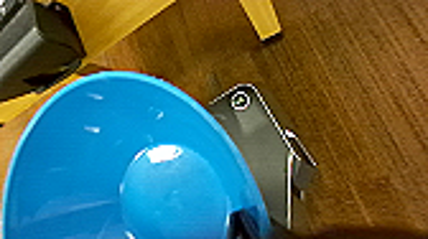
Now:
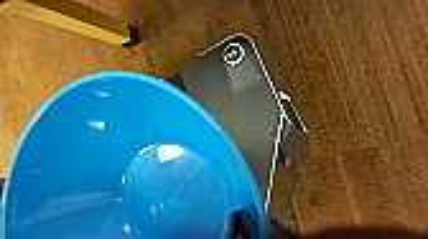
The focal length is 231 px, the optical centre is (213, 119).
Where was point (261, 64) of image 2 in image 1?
[266, 109]
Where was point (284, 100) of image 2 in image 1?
[291, 138]
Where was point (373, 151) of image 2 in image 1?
[384, 179]
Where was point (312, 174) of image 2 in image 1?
[329, 207]
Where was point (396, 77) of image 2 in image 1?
[391, 108]
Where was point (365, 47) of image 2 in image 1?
[357, 83]
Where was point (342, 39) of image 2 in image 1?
[335, 78]
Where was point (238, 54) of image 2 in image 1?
[244, 101]
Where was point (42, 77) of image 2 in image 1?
hidden
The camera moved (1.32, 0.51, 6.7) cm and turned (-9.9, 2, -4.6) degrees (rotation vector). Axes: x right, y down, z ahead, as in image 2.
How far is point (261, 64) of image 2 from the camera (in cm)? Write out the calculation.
In image 1: (266, 109)
Lens distortion: small
Corrected for the turn = (266, 109) rotated by (9.9, -2, 4.6) degrees = (261, 73)
Disparity in y = 73 - 64 = 9 px, too small to triangulate
Estimated depth ~ 56.7 cm
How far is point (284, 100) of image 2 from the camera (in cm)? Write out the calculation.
In image 1: (291, 138)
Lens distortion: small
Corrected for the turn = (291, 138) rotated by (9.9, -2, 4.6) degrees = (282, 104)
Disparity in y = 104 - 100 = 4 px, too small to triangulate
Estimated depth ~ 57.0 cm
